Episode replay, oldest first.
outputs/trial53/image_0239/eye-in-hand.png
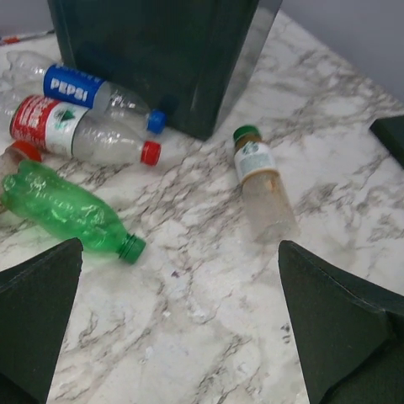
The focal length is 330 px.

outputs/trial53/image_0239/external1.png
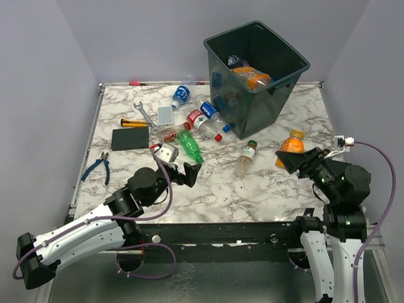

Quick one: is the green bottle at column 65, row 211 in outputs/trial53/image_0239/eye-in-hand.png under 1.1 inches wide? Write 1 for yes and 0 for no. 0
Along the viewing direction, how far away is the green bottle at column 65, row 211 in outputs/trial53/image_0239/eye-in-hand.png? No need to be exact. 13 inches.
